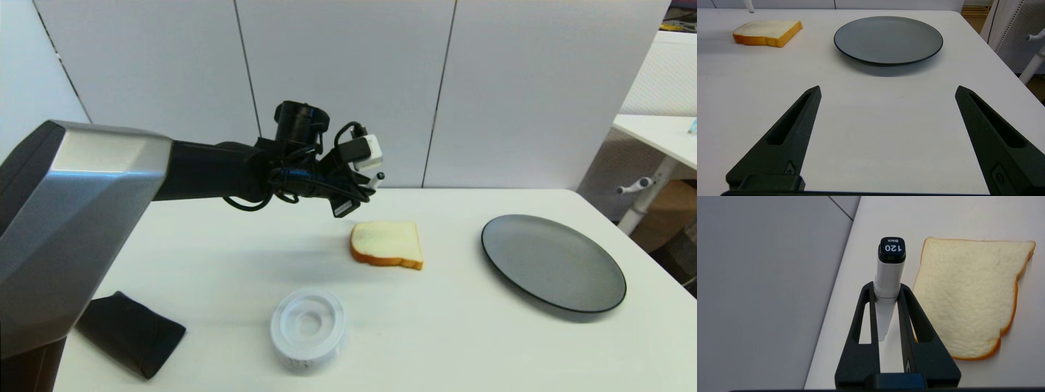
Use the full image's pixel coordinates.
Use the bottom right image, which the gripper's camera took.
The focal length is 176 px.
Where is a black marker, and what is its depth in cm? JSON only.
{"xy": [889, 267], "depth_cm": 9.8}
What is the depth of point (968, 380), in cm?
19.2
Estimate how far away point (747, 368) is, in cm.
23.2
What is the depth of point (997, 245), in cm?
18.8
